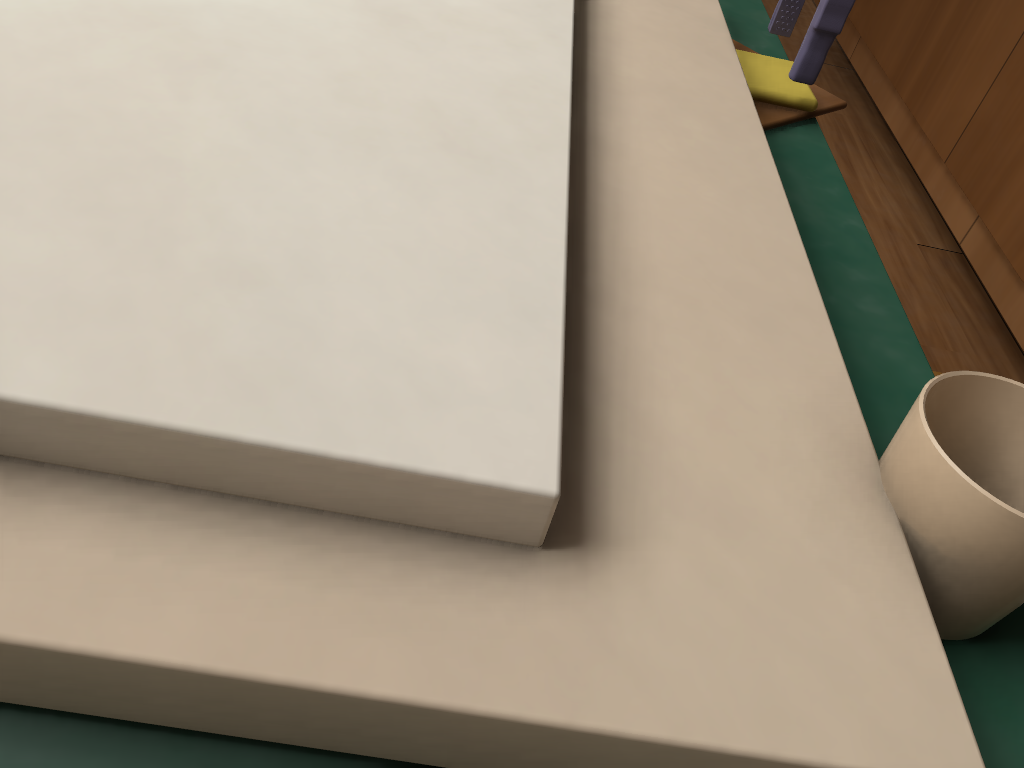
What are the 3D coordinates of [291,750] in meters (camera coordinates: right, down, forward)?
(-0.059, 0.098, 0.223)

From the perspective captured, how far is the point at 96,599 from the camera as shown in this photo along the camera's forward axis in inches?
7.92

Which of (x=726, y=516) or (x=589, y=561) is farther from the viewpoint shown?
(x=726, y=516)

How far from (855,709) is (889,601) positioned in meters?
0.042

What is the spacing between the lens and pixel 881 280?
46.3cm

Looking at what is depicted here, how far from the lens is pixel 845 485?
0.919ft

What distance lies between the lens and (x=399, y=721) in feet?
0.671

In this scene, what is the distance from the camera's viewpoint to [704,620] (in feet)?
0.756

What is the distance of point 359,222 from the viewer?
29.3cm

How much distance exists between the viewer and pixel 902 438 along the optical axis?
0.276 metres

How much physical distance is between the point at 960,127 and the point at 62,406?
219.4 cm

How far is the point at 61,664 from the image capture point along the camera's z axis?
19.6 cm

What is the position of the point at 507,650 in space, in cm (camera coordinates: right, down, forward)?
(-0.1, 6.8, 21.2)

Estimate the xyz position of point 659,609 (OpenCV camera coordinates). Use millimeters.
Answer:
(41, 62, 230)

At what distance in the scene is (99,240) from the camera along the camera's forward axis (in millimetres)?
259

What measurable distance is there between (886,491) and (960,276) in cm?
206.9

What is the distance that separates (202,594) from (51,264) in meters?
0.113

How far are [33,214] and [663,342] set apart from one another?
0.719ft

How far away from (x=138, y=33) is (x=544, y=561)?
297 millimetres

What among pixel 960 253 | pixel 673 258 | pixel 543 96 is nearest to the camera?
pixel 673 258

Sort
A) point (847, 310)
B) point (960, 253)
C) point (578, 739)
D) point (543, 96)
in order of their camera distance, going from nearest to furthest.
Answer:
point (578, 739) → point (543, 96) → point (847, 310) → point (960, 253)

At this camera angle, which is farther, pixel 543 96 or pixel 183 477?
pixel 543 96

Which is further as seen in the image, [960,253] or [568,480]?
[960,253]
